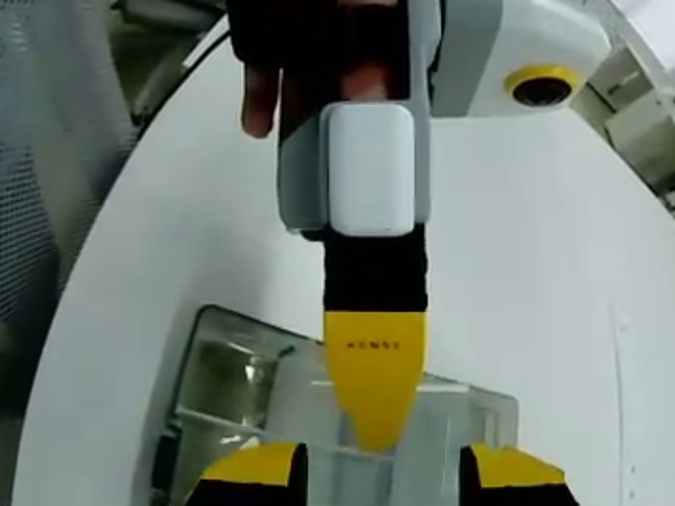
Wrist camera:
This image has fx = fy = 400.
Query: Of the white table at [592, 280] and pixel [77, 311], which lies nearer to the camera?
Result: pixel [77, 311]
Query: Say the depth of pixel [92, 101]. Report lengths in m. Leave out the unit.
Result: 0.200
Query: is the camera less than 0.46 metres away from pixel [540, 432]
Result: Yes
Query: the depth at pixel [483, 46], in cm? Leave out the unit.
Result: 10.5
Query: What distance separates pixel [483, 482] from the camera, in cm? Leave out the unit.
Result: 7.6
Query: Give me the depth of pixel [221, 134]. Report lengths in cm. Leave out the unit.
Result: 28.5
